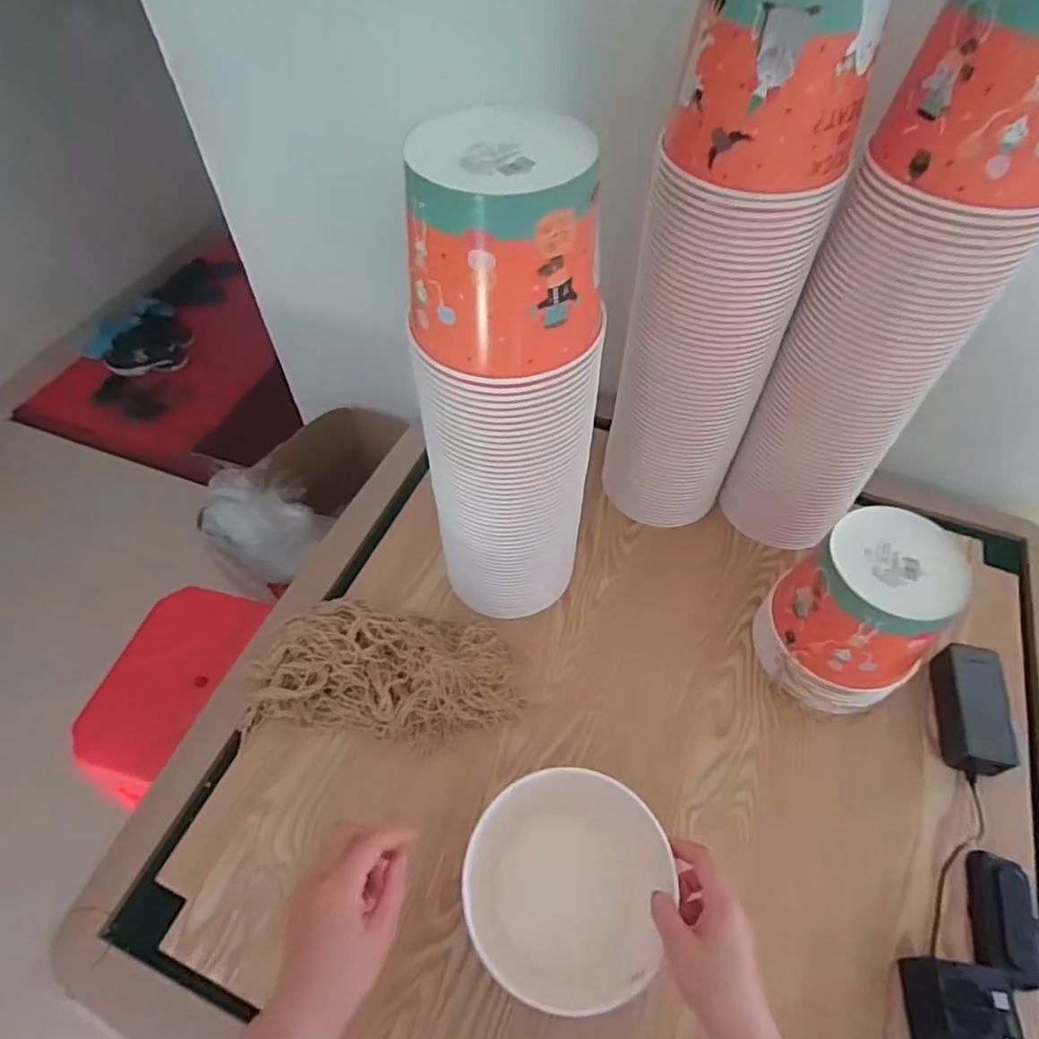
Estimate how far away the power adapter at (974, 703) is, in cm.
69.6
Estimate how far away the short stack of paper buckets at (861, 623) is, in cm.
67.7
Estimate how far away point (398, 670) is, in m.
0.676
